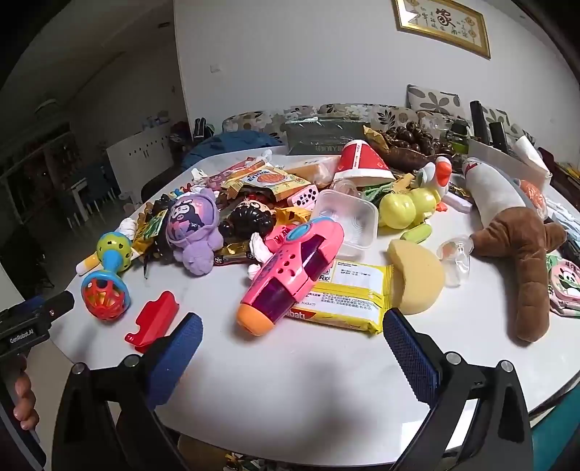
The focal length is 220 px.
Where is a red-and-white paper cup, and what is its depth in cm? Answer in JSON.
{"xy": [360, 161], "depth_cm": 30.9}
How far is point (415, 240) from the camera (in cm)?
23.9
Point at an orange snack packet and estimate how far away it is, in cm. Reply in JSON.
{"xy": [264, 179], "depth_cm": 28.9}
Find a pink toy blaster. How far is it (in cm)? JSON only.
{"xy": [293, 268], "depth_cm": 16.3}
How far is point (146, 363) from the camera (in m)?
0.063
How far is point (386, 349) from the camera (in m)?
0.156
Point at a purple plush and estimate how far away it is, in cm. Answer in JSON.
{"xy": [193, 228], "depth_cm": 22.9}
